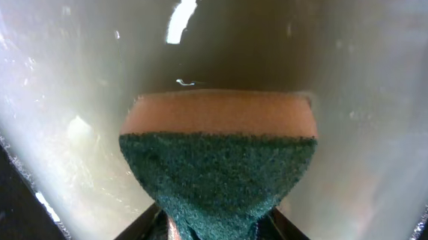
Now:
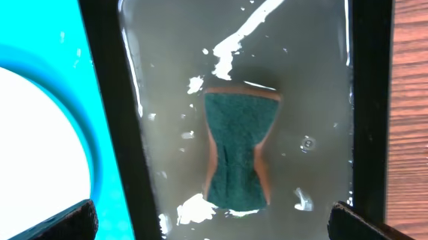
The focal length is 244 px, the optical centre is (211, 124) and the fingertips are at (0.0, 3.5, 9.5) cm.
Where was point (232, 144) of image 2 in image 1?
[208, 235]
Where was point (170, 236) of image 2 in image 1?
out of view
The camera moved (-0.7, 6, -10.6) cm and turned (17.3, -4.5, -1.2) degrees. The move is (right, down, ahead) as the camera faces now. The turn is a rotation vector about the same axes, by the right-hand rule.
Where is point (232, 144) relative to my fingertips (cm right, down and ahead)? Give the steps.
Match in image 1: (208, 235)
Lens distortion: small
With the camera's turn undone = (208, 235) rotated by (-17.3, 4.5, 1.2) degrees = (225, 342)
Shift in y = 342 - 144 = 198 px
Pixels from centre = 342 - 124 = 218 px
Depth = (focal length * move down - pixels from centre * move ahead) / shift = (244 * 6 - 218 * (-10.6)) / 198 = (1464 - (-2310.8)) / 198 = 3774.8 / 198 = 19.1 cm
Right of the camera = (x - centre x) * depth / focal length = (232 - 211) * 19.1 / 244 = 1.6 cm
Down from the camera = (y - centre y) * depth / focal length = (144 - 124) * 19.1 / 244 = 1.6 cm
From the fingertips = (right, down, depth) - fingertips = (1.6, 1.6, 19.1) - (0.0, 3.5, 9.5) = (1.6, -1.9, 9.6) cm
Between the fingers? no
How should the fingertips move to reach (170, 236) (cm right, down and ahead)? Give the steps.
Match in image 1: out of view, so can't triangulate
Depth ≈ 23.8 cm
Right of the camera = (x - centre x) * depth / focal length = (170 - 211) * 23.8 / 244 = -4.0 cm
Down from the camera = (y - centre y) * depth / focal length = (236 - 124) * 23.8 / 244 = 10.9 cm
From the fingertips = (right, down, depth) - fingertips = (-4.0, 10.9, 23.8) - (0.0, 3.5, 9.5) = (-4.0, 7.4, 14.3) cm
Between the fingers? no
